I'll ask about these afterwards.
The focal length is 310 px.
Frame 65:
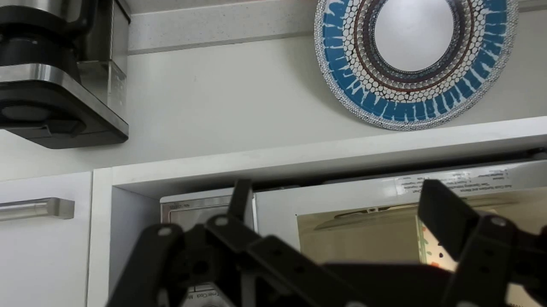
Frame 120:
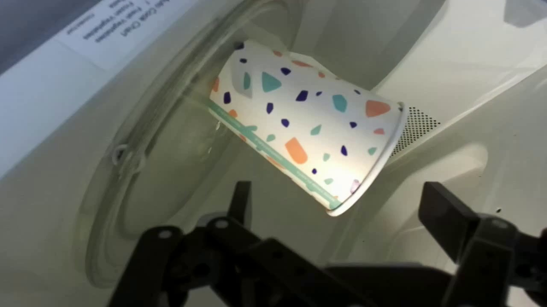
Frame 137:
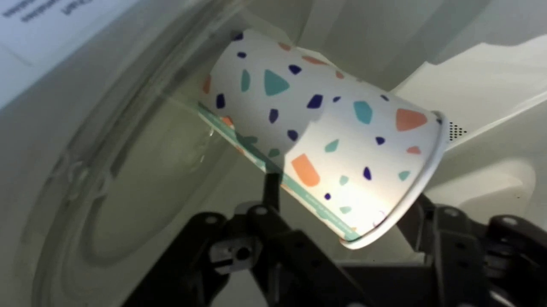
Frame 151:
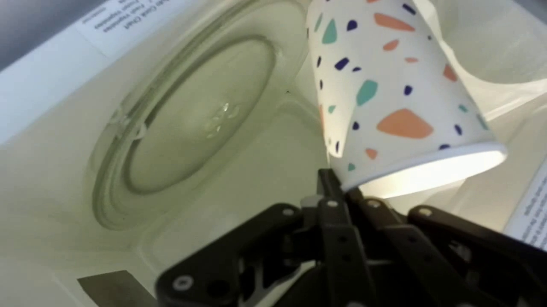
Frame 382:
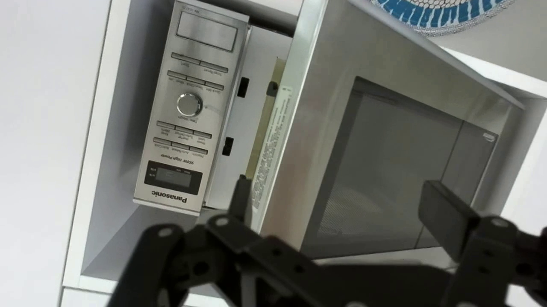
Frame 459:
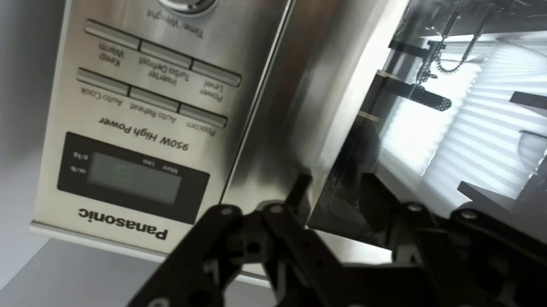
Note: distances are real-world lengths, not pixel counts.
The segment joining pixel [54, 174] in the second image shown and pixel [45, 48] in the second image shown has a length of 5 cm.
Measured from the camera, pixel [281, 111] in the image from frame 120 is 19 cm away.
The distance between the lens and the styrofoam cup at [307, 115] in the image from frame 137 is 14 cm.
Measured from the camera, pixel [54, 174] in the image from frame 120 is 13 cm away.
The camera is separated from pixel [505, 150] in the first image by 34 cm.
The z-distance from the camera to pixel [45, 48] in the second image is 12 cm.
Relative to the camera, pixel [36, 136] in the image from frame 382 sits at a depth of 36 cm.
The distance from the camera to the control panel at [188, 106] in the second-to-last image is 37 cm.
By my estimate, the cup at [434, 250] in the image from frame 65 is 38 cm from the camera.
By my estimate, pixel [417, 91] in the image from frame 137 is 28 cm from the camera.
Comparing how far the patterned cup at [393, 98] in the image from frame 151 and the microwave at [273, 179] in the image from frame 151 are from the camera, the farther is the microwave.
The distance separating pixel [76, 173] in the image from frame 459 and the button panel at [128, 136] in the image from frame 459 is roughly 3 cm.
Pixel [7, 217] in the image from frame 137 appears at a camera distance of 10 cm.
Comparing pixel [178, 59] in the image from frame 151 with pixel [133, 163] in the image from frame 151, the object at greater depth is pixel [133, 163] in the image from frame 151.
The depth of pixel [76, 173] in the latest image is 15 cm.
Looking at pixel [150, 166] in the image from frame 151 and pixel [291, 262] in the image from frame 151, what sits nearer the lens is pixel [291, 262] in the image from frame 151.
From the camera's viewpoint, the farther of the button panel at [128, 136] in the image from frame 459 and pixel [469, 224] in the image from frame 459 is the button panel at [128, 136] in the image from frame 459.
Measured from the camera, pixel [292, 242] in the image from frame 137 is 9 cm away.
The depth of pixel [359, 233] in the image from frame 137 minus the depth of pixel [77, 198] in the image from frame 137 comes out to 2 cm.
